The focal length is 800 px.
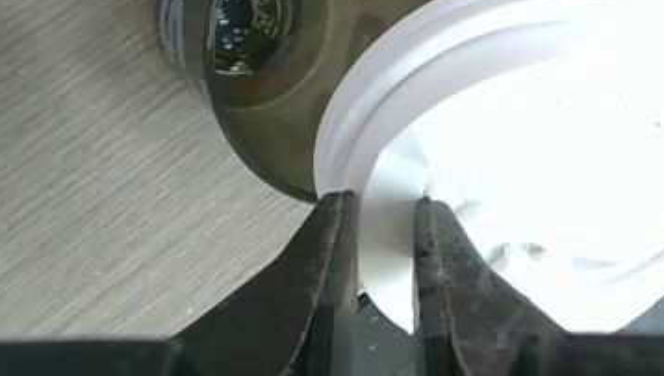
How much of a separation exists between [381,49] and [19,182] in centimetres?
17.1

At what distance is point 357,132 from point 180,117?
157mm

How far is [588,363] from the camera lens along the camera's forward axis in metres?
0.034

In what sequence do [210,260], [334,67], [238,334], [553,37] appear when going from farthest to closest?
[210,260], [334,67], [553,37], [238,334]

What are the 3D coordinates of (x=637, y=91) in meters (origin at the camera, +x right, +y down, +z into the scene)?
(0.052, -0.016, 0.132)

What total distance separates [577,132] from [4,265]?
0.206m

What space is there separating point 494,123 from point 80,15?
173 mm

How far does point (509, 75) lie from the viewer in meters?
0.129

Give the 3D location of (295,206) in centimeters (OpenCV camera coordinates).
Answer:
(-1.4, 0.7, 32.2)

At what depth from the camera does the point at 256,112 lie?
0.942 ft

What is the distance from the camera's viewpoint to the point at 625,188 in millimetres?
148

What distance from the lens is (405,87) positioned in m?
0.137

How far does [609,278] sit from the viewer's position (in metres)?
0.162

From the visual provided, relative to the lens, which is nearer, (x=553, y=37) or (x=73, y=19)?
(x=553, y=37)

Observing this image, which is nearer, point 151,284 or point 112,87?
point 112,87

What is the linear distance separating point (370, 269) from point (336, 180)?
19mm

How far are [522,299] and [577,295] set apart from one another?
0.075m

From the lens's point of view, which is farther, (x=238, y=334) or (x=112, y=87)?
(x=112, y=87)

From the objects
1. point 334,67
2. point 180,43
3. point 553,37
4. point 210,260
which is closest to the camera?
point 553,37

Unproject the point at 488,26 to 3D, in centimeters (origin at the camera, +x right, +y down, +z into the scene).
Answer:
(2.6, -2.7, 13.2)

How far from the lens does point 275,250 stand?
32.3cm

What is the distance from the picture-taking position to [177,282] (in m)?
0.306

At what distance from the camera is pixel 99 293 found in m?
0.294
